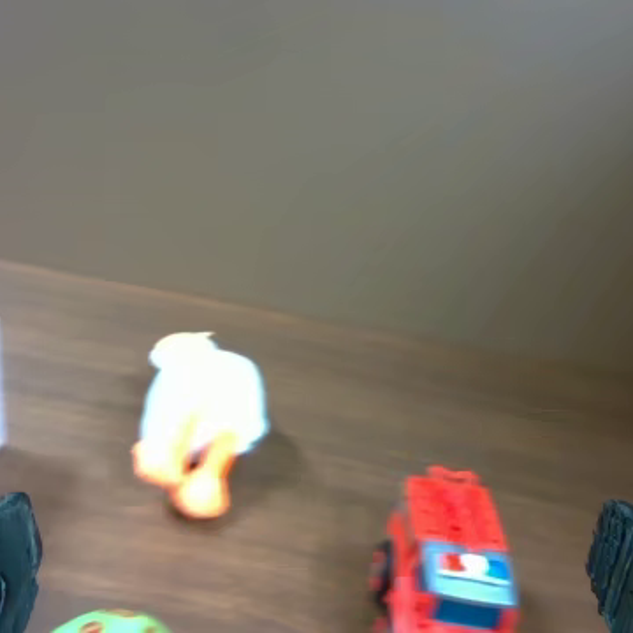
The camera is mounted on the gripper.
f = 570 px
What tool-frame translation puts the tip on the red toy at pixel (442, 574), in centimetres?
Right by 5 centimetres / down by 14 centimetres / forward by 11 centimetres
